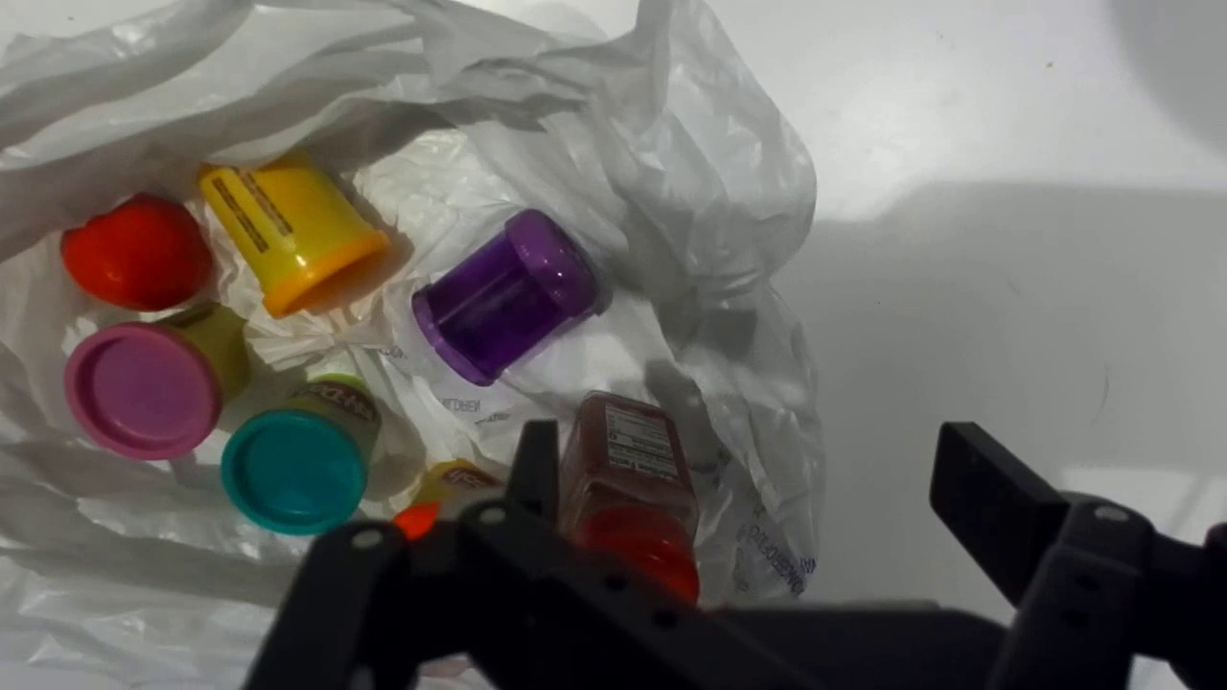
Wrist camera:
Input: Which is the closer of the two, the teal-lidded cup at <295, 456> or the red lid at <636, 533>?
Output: the red lid
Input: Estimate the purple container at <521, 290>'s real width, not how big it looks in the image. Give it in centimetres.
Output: approx. 4.2 cm
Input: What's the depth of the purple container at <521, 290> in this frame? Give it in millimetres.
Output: approx. 253 mm
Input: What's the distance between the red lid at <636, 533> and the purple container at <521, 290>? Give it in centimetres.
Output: approx. 9.5 cm
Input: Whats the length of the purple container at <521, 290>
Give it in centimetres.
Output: approx. 6.3 cm
